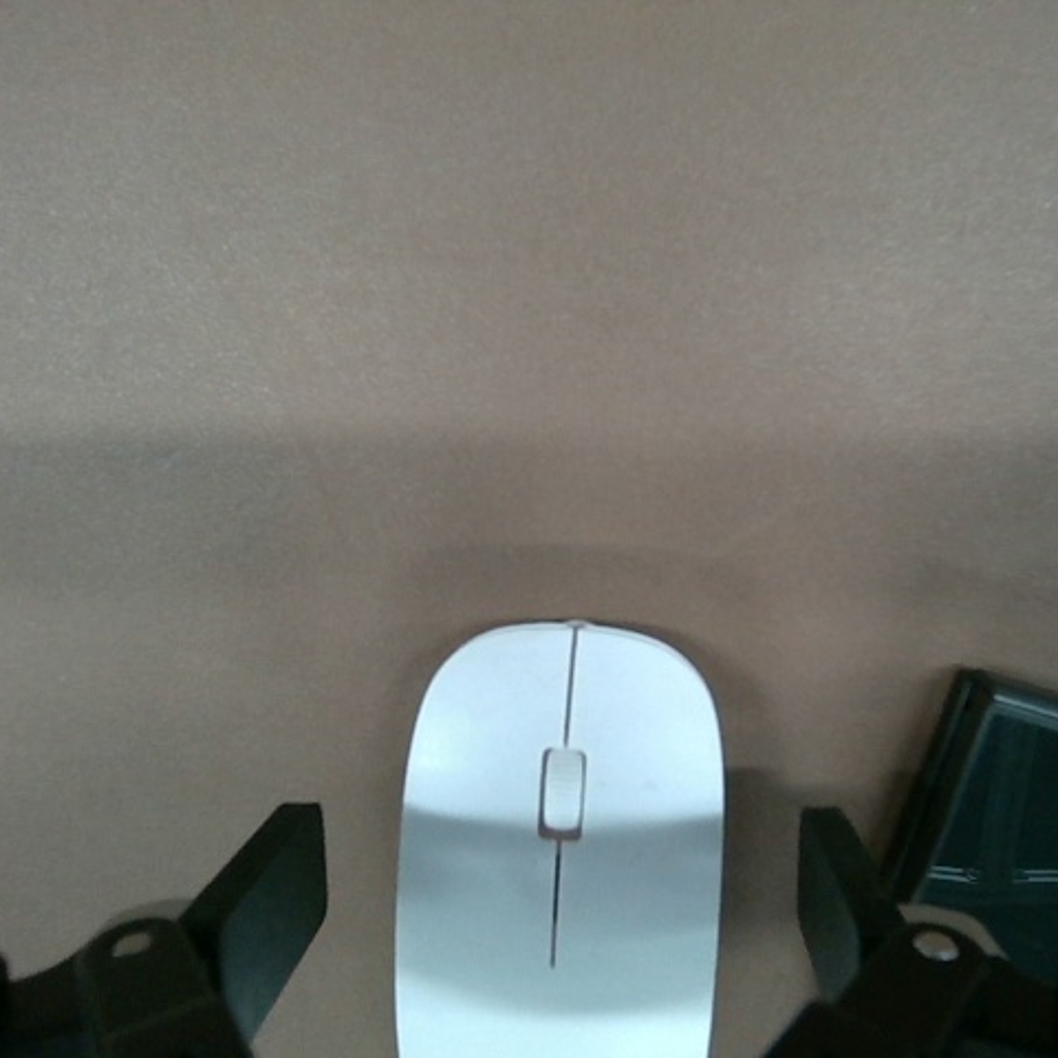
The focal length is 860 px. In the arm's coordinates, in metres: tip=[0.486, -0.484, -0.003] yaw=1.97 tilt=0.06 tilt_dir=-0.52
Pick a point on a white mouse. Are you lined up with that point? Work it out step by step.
White mouse: at (558, 851)
Where the gripper would land: (561, 861)
Offset right in the image ≈ 0.002 m
Offset up in the image ≈ 0.012 m
Image right, in the arm's axes = (cos(yaw), sin(yaw)) = (cos(1.97), sin(1.97)) = (-0.389, 0.921)
Image up, in the arm's axes = (-sin(yaw), cos(yaw)) = (-0.921, -0.389)
Move = offset right × image right + offset up × image up = 0.002 × (-0.389, 0.921) + 0.012 × (-0.921, -0.389) = (-0.012, -0.003) m
Goal = tip + move = (0.486, -0.484) + (-0.012, -0.003) = (0.474, -0.487) m
Distance to move = √((-0.012)² + (-0.003)²) = 0.012 m
Lined up (within 0.02 m)? 0.012 < 0.02, so yes
